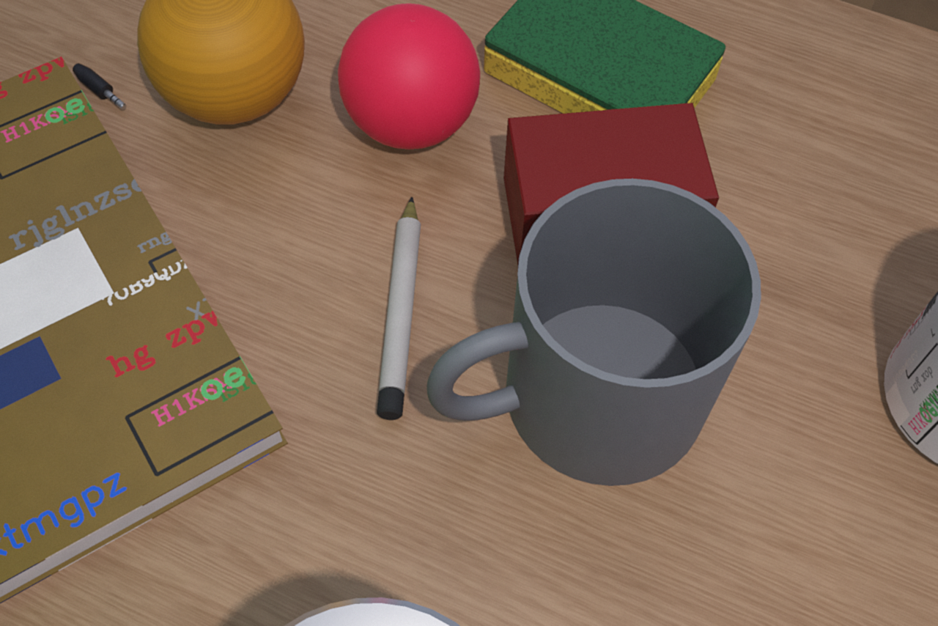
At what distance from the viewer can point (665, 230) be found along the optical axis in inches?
16.79

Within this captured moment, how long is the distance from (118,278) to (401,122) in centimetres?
14.2

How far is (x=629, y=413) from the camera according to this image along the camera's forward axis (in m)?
0.386

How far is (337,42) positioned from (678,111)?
0.187 m

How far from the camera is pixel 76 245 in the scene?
48.2 cm

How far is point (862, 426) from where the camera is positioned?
1.521 feet

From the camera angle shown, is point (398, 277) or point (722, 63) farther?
point (722, 63)

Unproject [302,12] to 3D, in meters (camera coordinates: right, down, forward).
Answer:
(-0.088, -0.159, 0.575)

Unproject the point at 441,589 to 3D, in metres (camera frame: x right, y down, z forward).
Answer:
(-0.011, 0.109, 0.427)

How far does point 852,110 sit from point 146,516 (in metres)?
0.388

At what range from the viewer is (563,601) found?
16.75 inches

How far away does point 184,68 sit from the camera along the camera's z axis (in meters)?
0.485

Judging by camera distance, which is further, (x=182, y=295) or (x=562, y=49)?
(x=562, y=49)

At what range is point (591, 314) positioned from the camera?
484 millimetres

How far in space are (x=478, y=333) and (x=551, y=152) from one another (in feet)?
0.390

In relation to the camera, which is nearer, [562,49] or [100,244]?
[100,244]

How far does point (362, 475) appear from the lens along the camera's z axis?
449mm
